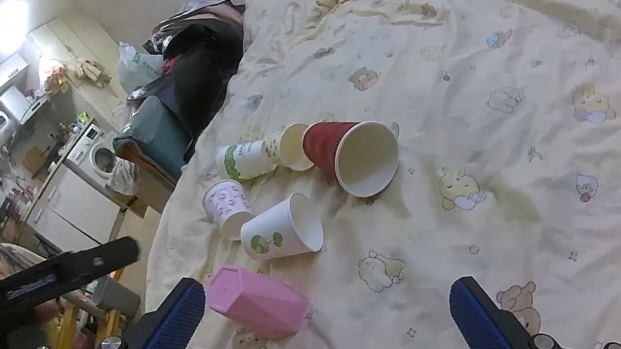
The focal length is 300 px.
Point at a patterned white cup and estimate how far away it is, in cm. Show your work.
Pixel: (226, 202)
Opposite edges: (215, 220), (246, 196)
Size in the image = √((246 − 215)² + (220 − 196)²) = 39 px
Real size ≈ 5.6 cm
Depth = focal length × real size / size in the image = 300 × 5.6 / 39 = 43.1 cm
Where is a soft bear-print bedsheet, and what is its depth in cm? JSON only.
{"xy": [547, 86], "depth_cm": 28.3}
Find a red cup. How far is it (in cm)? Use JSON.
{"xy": [324, 136], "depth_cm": 35.9}
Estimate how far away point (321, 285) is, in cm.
31.6
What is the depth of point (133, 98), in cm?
79.9
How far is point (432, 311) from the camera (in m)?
0.241
